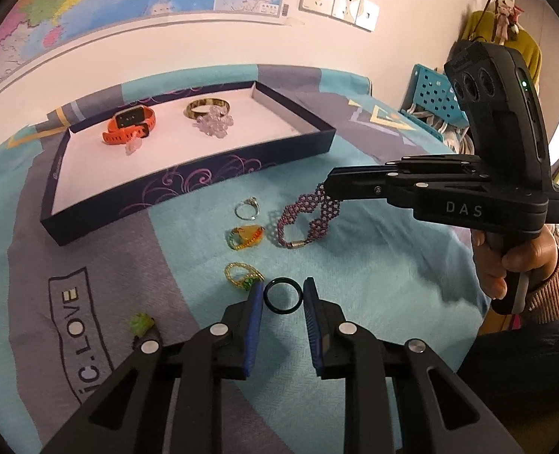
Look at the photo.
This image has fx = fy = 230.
Does point [399, 309] lie beyond 8.2 centimetres of the camera? Yes or no? Yes
Is it point [146, 93] or point [457, 166] that's farther from the camera? Point [146, 93]
For this image, is the camera closer to point [396, 309] or not, when compared with point [193, 109]? Yes or no? Yes
What's the camera depth reading for point [157, 104]? Round it. 25 centimetres
how far point [339, 161] from point [457, 166]
Round it. 14 centimetres
Depth estimate for point [339, 161], please. Round it. 25 centimetres
